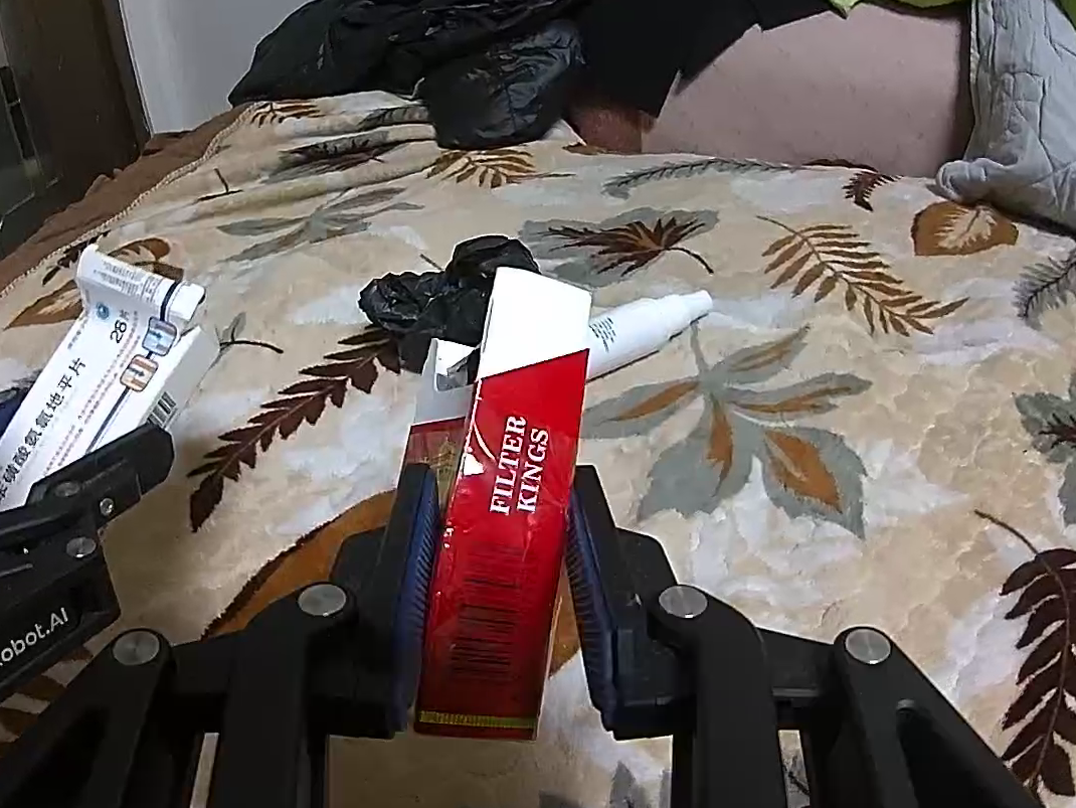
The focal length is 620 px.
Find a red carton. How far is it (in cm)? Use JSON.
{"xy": [490, 620], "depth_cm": 9.8}
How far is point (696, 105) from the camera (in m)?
0.619
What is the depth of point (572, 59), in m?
0.617
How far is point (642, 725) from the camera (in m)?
0.063
